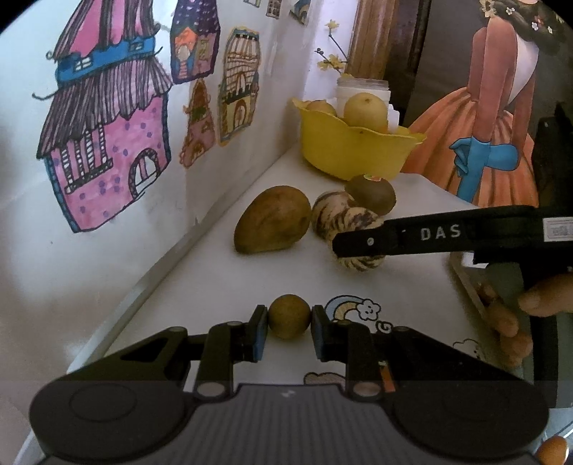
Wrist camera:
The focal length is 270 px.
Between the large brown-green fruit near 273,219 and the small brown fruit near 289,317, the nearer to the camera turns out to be the small brown fruit.
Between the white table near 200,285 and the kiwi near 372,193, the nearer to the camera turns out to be the white table.
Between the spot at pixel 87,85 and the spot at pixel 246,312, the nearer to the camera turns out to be the spot at pixel 87,85.
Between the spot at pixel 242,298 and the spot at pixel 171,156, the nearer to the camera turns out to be the spot at pixel 171,156.
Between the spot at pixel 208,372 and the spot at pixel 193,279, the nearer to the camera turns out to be the spot at pixel 208,372.
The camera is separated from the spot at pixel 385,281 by 8.9 inches.
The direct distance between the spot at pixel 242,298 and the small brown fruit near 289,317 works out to 2.0 inches.
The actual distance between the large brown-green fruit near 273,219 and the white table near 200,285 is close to 2.9 inches.
